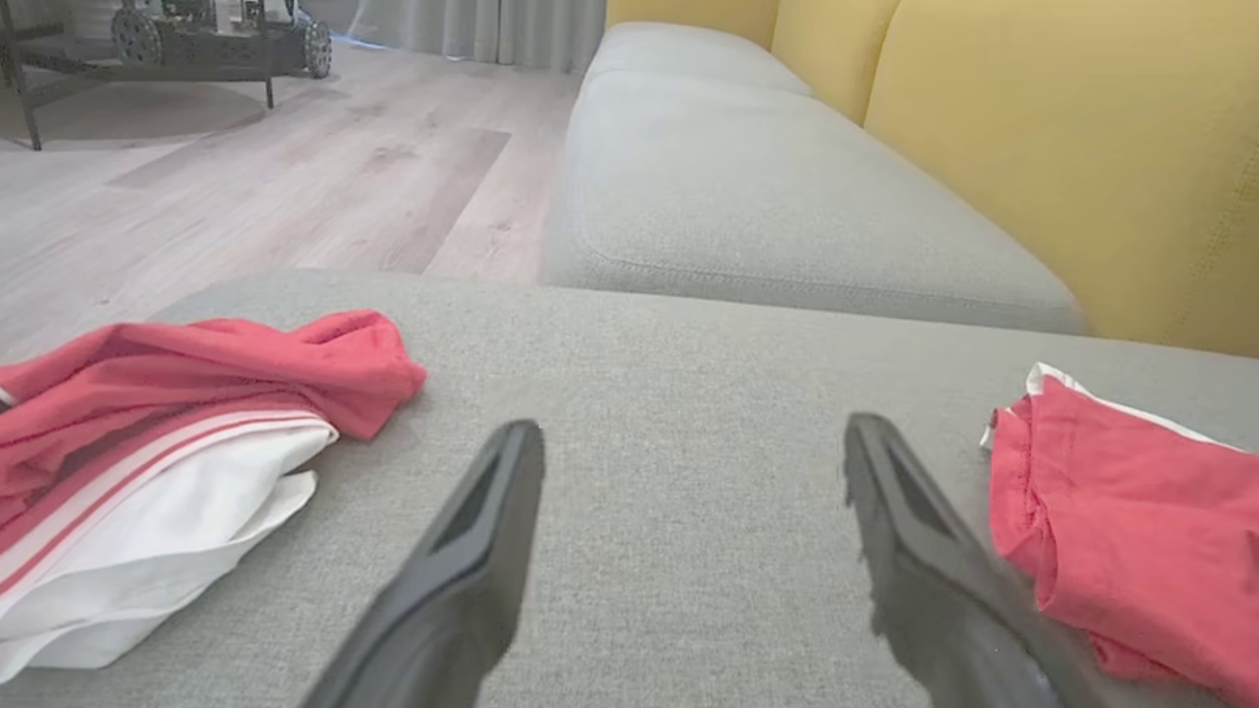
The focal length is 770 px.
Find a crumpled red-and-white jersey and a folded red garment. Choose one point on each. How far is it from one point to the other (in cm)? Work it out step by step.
Crumpled red-and-white jersey: at (2, 496), depth ≈ 23.9 cm
Folded red garment: at (1220, 577), depth ≈ 27.0 cm
Offset across the image ≈ 41.6 cm
Depth offset = 27.0 - 23.9 = 3.1 cm
Distance = sqrt(offset across the image^2 + depth offset^2) = sqrt(41.6^2 + 3.1^2) = 41.7 cm
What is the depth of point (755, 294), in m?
0.708
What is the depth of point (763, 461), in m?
0.354
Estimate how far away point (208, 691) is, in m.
0.227
